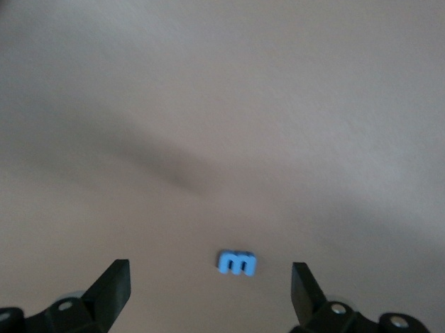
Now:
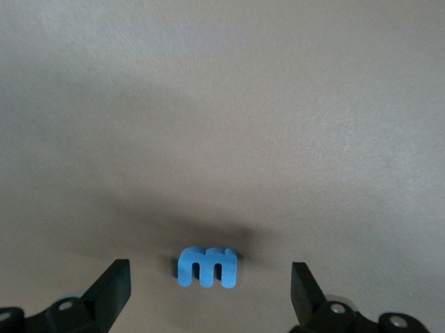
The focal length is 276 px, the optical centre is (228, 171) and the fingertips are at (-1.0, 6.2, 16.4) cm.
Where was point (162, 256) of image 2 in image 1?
[210, 254]
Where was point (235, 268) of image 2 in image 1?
[254, 264]
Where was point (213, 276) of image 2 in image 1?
[240, 268]
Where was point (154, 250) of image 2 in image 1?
[205, 250]
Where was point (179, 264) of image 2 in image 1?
[220, 260]
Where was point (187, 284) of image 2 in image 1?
[225, 272]
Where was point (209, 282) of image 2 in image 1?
[237, 272]
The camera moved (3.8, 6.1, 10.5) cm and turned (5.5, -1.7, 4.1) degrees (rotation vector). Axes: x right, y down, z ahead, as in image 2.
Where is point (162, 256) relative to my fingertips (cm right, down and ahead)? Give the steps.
Same point in image 1: (210, 254)
Lens distortion: small
Without the rotation = (210, 254) rotated by (-5.5, 1.7, -4.1) degrees = (225, 285)
Parallax in x = 225 - 162 = 63 px
Pixels from centre = 225 - 228 = -3 px
Depth = (focal length · move right - pixels from centre · move ahead) / parallax = (276 · 3.8 - (-3) · 10.5) / 63 = (1048.8 - (-31.5)) / 63 = 1080.3 / 63 = 17.1 cm
Right of the camera = (x - centre x) · depth / focal length = (162 - 228) · 17.1 / 276 = -4.1 cm
Down from the camera = (y - centre y) · depth / focal length = (256 - 171) · 17.1 / 276 = 5.3 cm
From the fingertips = (right, down, depth) - fingertips = (-4.1, 5.3, 17.1) - (-1.0, 6.2, 16.4) = (-3.1, -0.9, 0.7) cm
Is that point where the fingertips would close? maybe
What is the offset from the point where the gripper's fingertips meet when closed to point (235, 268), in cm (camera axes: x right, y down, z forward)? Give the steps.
Same point in image 1: (254, 264)
Lens distortion: small
Without the rotation = (254, 264) rotated by (-5.5, 1.7, -4.1) degrees = (271, 292)
Parallax in x = 271 - 235 = 36 px
Pixels from centre = 271 - 228 = 43 px
Depth = (focal length · move right - pixels from centre · move ahead) / parallax = (276 · 3.8 - 43 · 10.5) / 36 = (1048.8 - 451.5) / 36 = 597.3 / 36 = 16.6 cm
Right of the camera = (x - centre x) · depth / focal length = (235 - 228) · 16.6 / 276 = 0.4 cm
Down from the camera = (y - centre y) · depth / focal length = (268 - 171) · 16.6 / 276 = 5.8 cm
From the fingertips = (right, down, depth) - fingertips = (0.4, 5.8, 16.6) - (-1.0, 6.2, 16.4) = (1.4, -0.4, 0.2) cm
Is that point where the fingertips would close? yes
